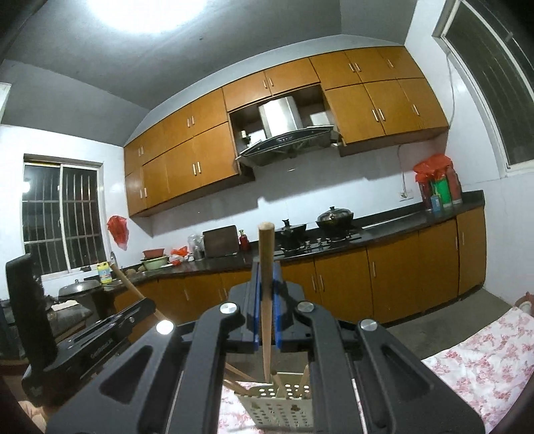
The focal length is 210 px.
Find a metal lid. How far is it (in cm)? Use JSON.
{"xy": [334, 213], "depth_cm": 150.6}
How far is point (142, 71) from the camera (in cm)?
139.8
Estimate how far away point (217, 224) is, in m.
2.219
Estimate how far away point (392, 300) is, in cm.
121.0
